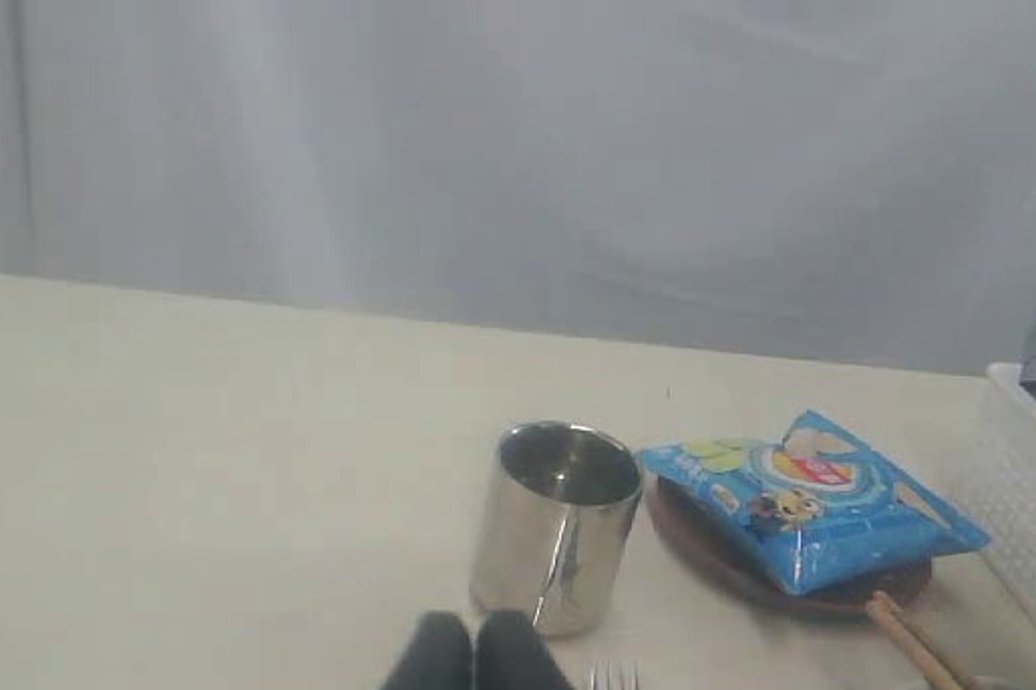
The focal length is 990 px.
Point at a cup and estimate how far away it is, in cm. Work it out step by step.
Location: (550, 528)
Edge pixels: (483, 514), (625, 545)
Apparent size = √((625 − 483)² + (545 − 514)²) = 145 px
True size ≈ 6.5 cm
Depth = focal length × true size ÷ apparent size = 990 × 6.5 ÷ 145 = 44.4 cm
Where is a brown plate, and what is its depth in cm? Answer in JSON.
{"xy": [727, 562], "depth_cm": 50.8}
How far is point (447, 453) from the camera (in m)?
0.59
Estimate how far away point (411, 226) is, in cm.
107.0
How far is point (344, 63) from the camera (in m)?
0.97
